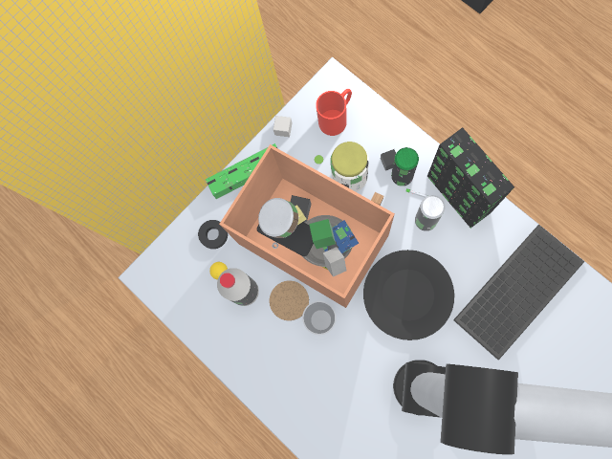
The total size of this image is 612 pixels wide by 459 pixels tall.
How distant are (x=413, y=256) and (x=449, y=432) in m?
0.698

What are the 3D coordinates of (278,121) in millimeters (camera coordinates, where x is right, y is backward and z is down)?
(-67, -1486, -264)

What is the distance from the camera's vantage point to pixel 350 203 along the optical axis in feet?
4.368

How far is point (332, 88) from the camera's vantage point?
1.535 meters

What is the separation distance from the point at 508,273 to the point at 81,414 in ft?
5.403

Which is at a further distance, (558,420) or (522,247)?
(522,247)

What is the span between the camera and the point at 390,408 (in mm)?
1359

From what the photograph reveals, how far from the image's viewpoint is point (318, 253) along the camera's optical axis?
1402mm

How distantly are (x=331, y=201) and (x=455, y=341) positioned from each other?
0.429m

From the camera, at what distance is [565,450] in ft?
4.308

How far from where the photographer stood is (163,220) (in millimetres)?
2219

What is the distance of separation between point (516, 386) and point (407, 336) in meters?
0.626

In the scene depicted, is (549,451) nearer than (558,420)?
No

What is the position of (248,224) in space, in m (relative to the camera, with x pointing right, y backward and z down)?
(-0.136, -1.425, -0.012)

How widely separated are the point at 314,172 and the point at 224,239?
12.52 inches

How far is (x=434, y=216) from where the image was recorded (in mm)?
1309

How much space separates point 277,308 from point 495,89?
1.451 metres

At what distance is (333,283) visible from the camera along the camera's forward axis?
1.426 metres

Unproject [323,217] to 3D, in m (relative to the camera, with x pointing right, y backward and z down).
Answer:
(0.041, -1.411, -0.028)

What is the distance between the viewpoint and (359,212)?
1369mm
